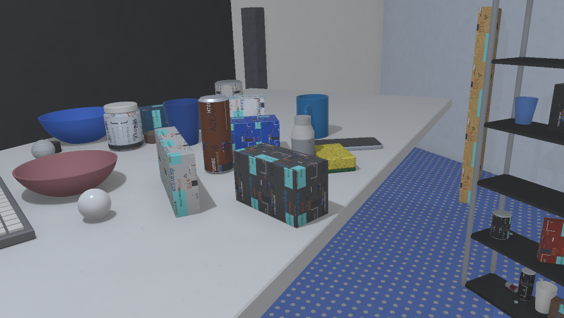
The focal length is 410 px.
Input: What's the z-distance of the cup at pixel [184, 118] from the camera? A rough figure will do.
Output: About 89 centimeters from the camera.
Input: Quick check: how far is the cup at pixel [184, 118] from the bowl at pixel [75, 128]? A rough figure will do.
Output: Close to 25 centimeters.
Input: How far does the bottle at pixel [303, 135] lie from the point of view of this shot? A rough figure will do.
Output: I'd estimate 73 centimeters.
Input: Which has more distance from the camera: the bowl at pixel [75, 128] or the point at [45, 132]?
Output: The point at [45, 132] is further away.
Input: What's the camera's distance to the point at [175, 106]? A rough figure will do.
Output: Maybe 88 centimeters.
